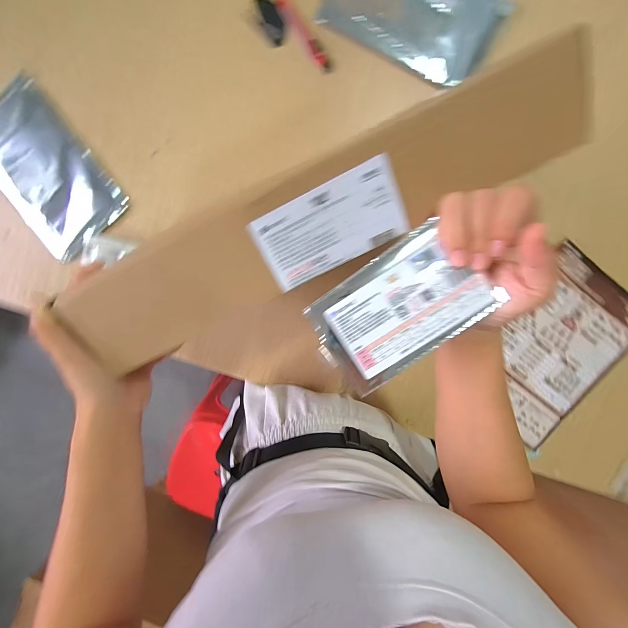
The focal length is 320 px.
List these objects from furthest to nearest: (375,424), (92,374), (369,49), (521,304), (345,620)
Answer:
(369,49)
(375,424)
(92,374)
(521,304)
(345,620)

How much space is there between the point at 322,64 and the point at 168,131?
26.8cm

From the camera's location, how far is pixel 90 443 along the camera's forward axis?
235mm

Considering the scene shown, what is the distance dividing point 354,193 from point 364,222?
0.020 m

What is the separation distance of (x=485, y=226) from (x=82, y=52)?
0.674 m

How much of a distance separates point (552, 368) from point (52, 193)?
88.9 centimetres

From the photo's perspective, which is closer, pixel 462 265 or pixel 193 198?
pixel 462 265

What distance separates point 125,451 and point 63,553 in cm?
8.6

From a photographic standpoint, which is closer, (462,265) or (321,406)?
(462,265)

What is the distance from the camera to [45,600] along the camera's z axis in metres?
0.238

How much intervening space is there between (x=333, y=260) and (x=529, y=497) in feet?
0.875

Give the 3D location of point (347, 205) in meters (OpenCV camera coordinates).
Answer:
(0.023, -0.074, 0.217)

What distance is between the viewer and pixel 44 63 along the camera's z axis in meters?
0.513

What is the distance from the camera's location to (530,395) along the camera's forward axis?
0.536m

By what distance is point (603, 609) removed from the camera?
7.14 inches

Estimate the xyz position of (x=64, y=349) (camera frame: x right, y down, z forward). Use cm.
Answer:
(-18.0, 2.6, 22.7)

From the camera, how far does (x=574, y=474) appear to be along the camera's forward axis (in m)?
0.540

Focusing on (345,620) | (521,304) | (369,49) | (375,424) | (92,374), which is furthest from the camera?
(369,49)

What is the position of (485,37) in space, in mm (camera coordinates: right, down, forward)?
(257, -414, 484)

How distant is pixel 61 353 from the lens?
22.7 centimetres

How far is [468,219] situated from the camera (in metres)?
0.200

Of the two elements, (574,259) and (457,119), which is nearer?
(457,119)

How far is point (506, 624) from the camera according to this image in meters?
0.153
